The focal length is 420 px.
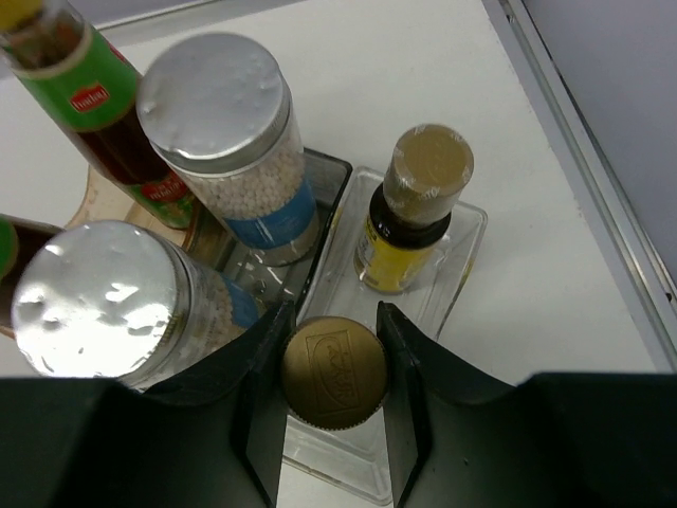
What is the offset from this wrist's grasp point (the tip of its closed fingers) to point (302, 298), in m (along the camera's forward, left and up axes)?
(0.096, 0.019, -0.007)

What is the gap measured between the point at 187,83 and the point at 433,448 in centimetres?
14.9

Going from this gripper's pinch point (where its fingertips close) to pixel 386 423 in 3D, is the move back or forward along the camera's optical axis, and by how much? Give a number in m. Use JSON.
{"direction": "back", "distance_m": 0.030}

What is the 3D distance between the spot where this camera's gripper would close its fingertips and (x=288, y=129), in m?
0.073

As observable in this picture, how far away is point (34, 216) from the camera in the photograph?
310 mm

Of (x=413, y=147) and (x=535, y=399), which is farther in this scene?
(x=413, y=147)

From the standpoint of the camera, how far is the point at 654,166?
30.5cm

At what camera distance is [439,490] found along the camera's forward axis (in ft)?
0.212

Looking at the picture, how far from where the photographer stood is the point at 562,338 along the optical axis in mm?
271

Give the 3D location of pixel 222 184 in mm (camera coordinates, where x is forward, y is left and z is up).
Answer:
(167, 45, 27)

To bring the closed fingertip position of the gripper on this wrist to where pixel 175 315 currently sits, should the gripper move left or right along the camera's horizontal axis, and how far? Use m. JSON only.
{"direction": "left", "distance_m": 0.052}

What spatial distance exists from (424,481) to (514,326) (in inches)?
9.10

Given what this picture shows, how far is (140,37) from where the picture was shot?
0.362m

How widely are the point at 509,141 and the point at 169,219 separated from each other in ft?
0.815

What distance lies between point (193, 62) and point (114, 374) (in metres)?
0.115

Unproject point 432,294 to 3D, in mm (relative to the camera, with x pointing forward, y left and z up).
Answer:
(282, -66, -29)

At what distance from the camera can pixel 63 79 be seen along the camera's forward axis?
153mm

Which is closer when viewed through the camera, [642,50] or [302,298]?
[302,298]

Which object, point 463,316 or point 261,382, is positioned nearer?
point 261,382

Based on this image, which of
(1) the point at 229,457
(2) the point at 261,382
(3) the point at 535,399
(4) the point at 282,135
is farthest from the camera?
(4) the point at 282,135

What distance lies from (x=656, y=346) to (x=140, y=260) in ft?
1.040

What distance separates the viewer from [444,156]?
13.9 cm

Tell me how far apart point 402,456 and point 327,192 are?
19.8cm

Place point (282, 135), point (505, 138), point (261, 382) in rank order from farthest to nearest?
point (505, 138) > point (282, 135) > point (261, 382)

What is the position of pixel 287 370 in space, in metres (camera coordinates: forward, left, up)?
(0.103, 0.012, -0.029)

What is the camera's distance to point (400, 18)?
345 mm

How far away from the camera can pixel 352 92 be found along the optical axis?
1.074ft
